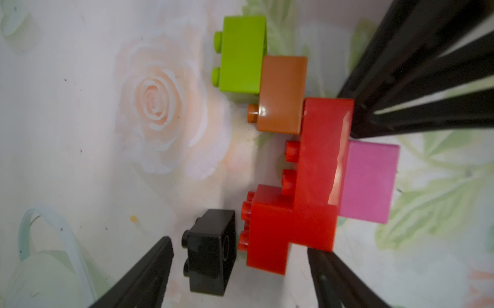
Query: Please report the left/right offset of the lego at 210,240 from the gripper. I need it in centimetres. Reply in plain English.
Result: From here, 1.8 centimeters to the left.
Query: For alignment with the lego at 210,240, how much vertical motion in the tool frame does the gripper need? I need it in centimetres. Reply in plain English.
Result: Moving 0.3 centimeters up aligns it.
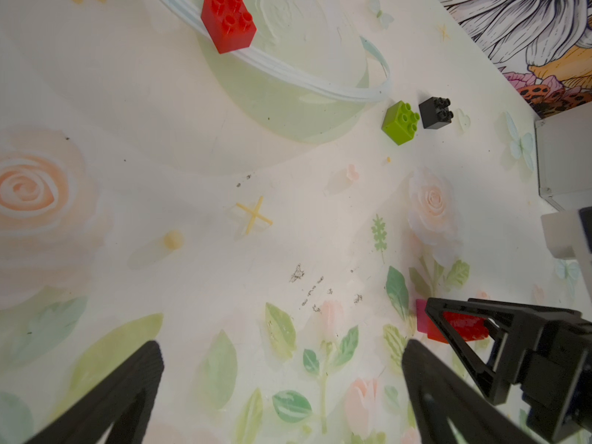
Query: Please report the left/right offset of the lime-green brick from the gripper. I need it in centimetres. Reply in plain English.
Result: From here, 12.9 centimeters to the right.
Query: For alignment with the lime-green brick, how much vertical motion in the tool frame does the gripper need? I need it in centimetres. Reply in plain English.
Result: Moving 4.6 centimeters up aligns it.
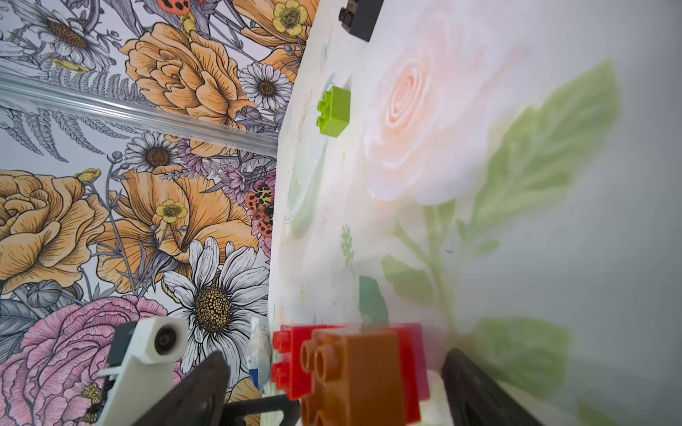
Query: Please report the left/right offset of the lime-green brick at 335,104 from the gripper. I need it in centimetres. Reply in plain English.
Result: From here, 0.2 centimeters to the left.
Query: For alignment with the lime-green brick at 335,104, how much vertical motion in the tool frame does the gripper need? I need it in centimetres. Reply in plain English.
Result: Moving 8.0 centimeters up aligns it.
